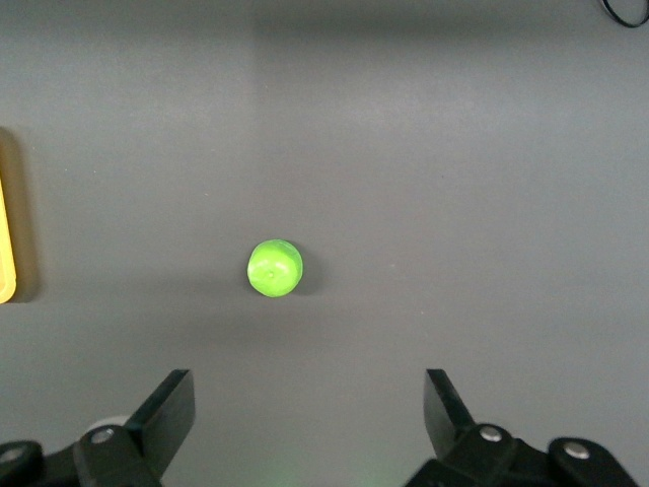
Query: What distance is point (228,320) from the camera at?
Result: That's 23.8 inches.
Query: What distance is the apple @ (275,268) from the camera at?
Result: That's 20.6 inches.
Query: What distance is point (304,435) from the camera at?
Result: That's 25.2 inches.
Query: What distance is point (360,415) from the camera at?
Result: That's 24.8 inches.
